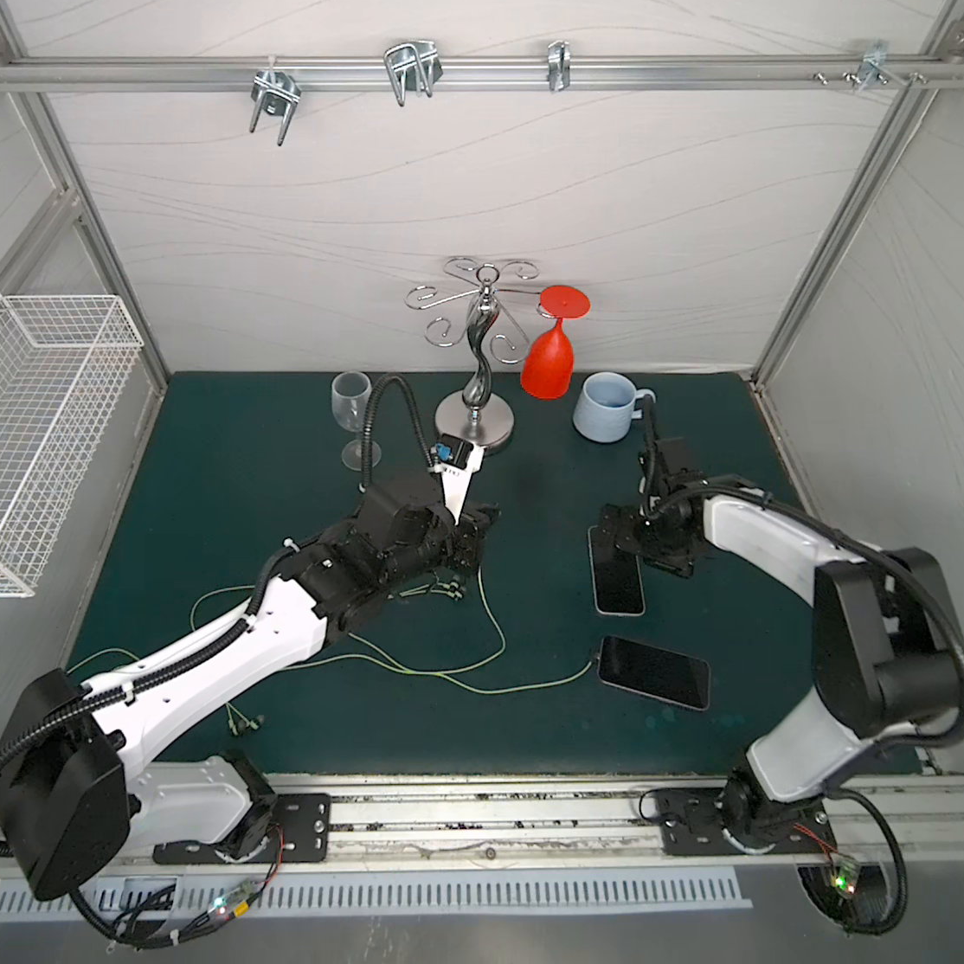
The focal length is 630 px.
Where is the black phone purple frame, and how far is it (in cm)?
(632, 666), 106.2 cm
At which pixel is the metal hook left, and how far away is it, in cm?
(276, 93), 81.8 cm
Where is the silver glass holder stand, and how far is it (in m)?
(478, 308), 0.947 m
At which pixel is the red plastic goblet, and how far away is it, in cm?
(549, 357), 99.1 cm
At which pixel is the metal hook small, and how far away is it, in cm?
(558, 73), 79.6 cm
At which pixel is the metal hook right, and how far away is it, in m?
(874, 62), 0.780 m
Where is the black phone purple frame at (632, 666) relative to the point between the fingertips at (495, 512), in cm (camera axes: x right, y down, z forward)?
25.5, 29.4, 29.1
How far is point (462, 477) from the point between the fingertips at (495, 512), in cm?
11.1
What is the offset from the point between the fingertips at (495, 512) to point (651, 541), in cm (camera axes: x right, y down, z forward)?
20.6, 4.3, 4.8
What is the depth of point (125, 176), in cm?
94.9
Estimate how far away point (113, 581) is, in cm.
97.8
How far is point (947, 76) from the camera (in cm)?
80.2
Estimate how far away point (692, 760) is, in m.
0.824
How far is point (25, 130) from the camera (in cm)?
86.7
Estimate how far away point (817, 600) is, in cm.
50.2
